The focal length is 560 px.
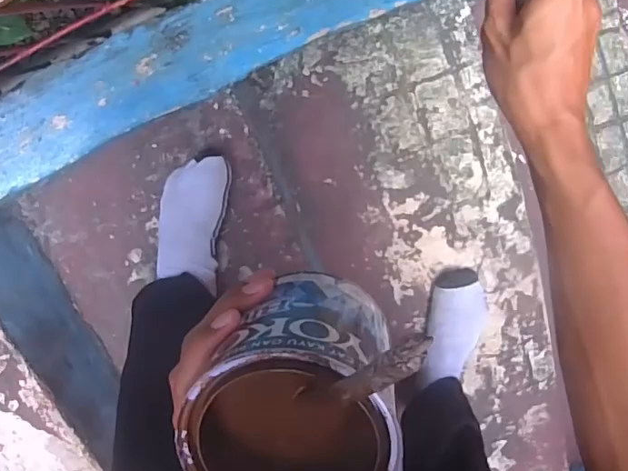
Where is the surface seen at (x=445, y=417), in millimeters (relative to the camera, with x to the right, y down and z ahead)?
(208, 284, 827)

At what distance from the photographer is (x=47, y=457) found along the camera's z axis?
73.9cm

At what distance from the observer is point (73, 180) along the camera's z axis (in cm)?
77.5

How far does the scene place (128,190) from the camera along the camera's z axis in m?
0.790

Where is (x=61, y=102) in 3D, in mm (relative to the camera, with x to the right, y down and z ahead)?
(-321, -171, 650)

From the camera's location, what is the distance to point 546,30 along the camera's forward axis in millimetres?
298

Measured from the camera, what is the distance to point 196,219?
28.59 inches

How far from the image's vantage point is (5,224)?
0.739m

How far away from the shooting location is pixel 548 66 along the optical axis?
30.6cm

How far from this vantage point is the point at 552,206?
0.320 m

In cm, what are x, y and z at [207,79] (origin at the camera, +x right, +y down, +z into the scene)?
(-13.9, -20.7, 71.2)

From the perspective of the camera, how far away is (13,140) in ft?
2.090
